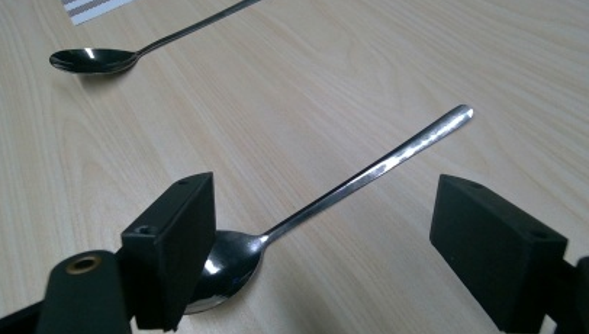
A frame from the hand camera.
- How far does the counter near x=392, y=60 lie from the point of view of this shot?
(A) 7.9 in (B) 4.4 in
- A
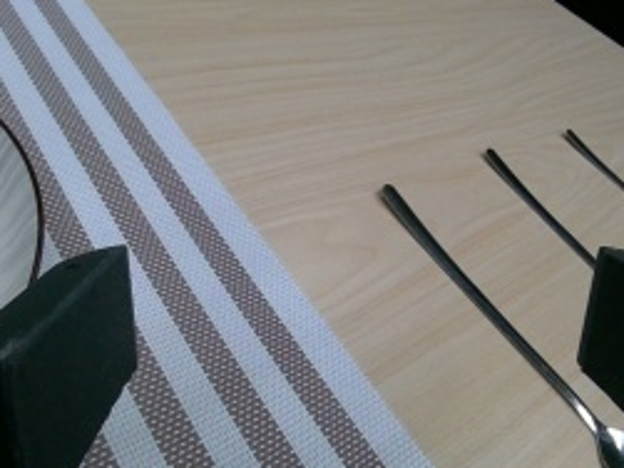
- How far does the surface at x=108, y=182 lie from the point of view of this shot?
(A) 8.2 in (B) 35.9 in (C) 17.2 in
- A
